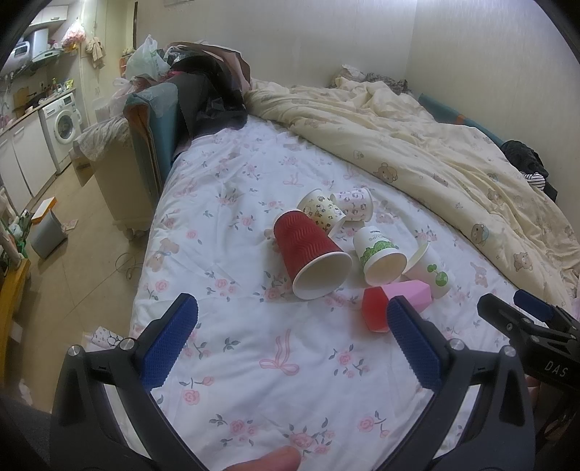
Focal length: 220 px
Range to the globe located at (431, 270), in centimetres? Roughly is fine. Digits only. 30
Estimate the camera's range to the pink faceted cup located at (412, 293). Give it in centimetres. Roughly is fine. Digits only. 27
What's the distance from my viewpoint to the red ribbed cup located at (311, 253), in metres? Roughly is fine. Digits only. 0.27
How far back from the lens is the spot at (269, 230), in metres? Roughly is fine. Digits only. 0.39
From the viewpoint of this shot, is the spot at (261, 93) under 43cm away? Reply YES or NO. NO
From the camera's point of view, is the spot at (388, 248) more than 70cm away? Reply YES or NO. NO
